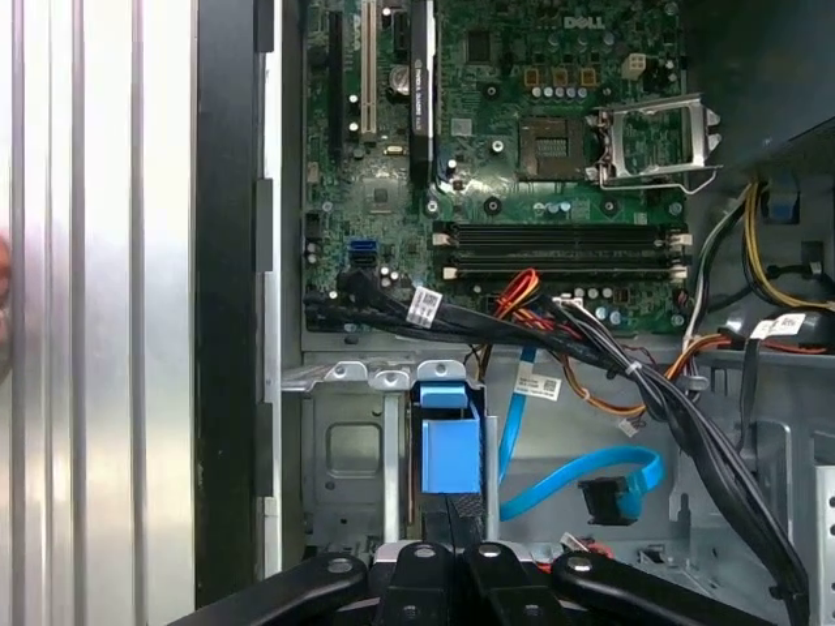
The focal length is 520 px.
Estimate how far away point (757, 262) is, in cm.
30.7
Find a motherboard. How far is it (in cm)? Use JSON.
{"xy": [479, 131], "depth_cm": 33.4}
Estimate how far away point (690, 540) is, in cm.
33.2
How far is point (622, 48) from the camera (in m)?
0.34
